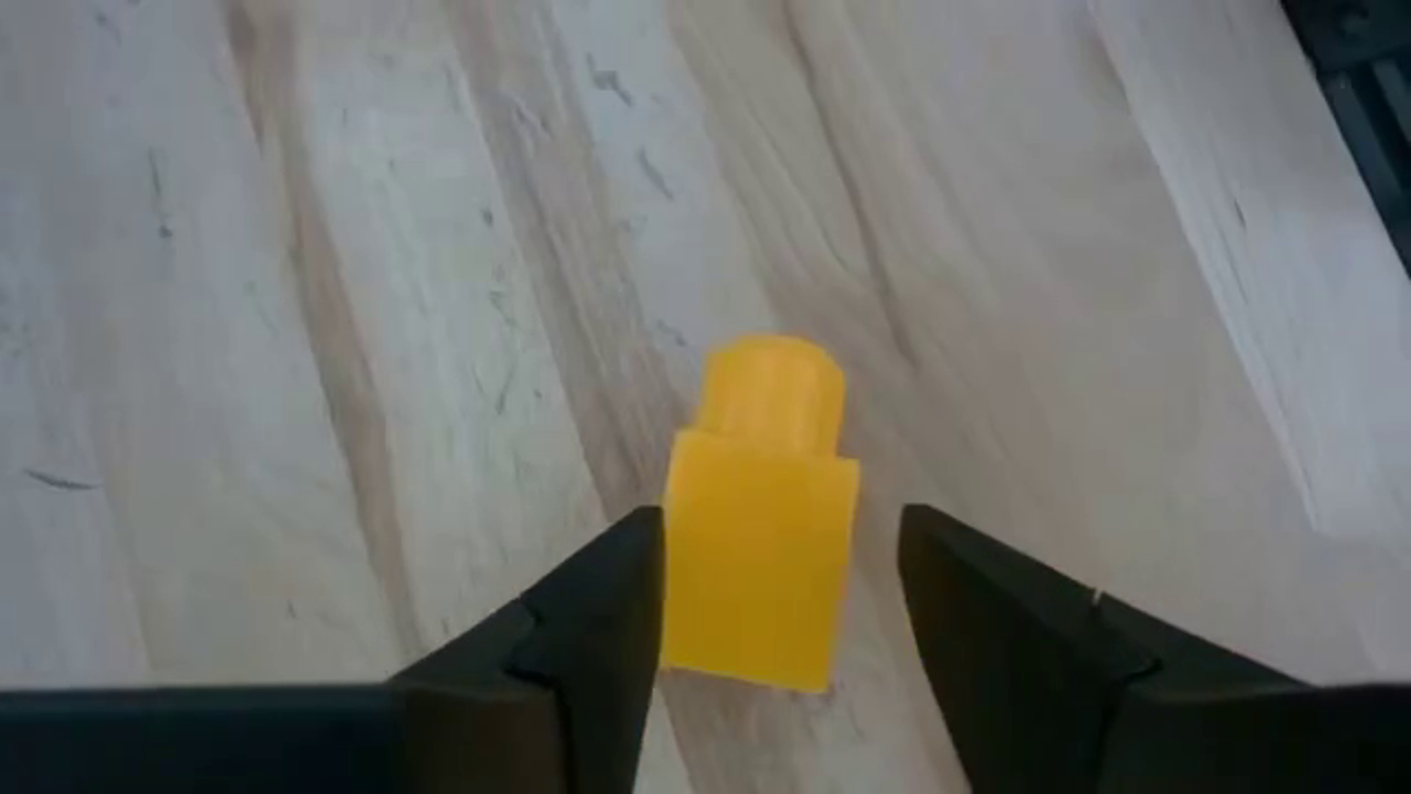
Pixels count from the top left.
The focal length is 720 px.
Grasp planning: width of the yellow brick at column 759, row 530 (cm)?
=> 2.9 centimetres.
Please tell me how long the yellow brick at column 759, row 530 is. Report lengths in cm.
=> 5.3 centimetres.
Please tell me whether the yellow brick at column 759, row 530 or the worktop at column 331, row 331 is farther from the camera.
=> The worktop.
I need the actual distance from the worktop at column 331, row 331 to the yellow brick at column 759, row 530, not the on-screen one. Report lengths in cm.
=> 10.2 centimetres.
